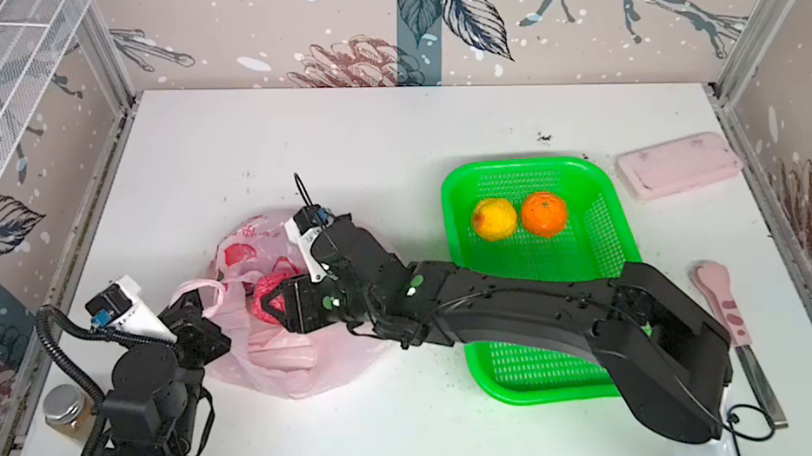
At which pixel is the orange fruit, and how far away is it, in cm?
(543, 213), 98.7 cm
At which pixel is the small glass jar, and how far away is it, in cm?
(69, 402), 75.0 cm
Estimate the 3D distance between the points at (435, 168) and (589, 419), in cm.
47.8
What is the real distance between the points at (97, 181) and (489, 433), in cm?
82.6
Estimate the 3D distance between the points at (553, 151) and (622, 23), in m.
0.283
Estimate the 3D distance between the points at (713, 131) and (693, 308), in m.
0.759
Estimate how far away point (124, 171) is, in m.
1.151
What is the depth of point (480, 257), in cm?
99.6
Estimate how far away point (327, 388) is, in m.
0.831
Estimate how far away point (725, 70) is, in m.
1.252
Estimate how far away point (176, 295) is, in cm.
72.0
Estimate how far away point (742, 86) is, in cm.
124.9
